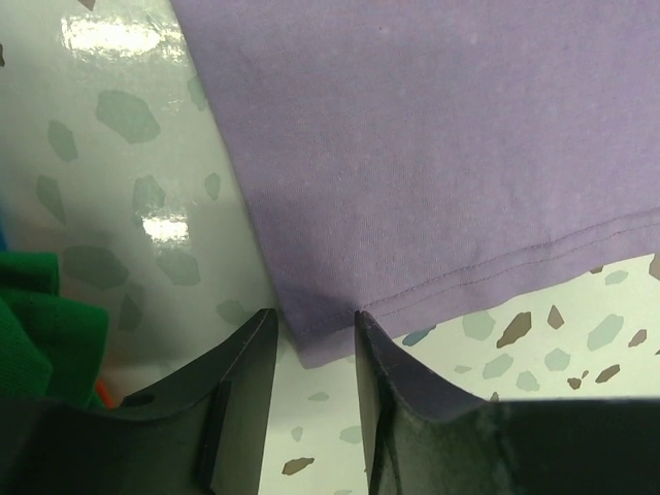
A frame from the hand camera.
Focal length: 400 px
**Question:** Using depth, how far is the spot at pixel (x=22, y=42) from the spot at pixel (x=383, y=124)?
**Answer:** Approx. 0.103 metres

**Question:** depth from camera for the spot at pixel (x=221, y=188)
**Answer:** Approx. 0.130 metres

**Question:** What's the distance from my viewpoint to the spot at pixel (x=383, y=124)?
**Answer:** Approx. 0.133 metres

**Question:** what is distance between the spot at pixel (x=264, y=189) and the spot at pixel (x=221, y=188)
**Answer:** Approx. 0.014 metres

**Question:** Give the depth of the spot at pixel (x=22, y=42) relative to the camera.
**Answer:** Approx. 0.106 metres

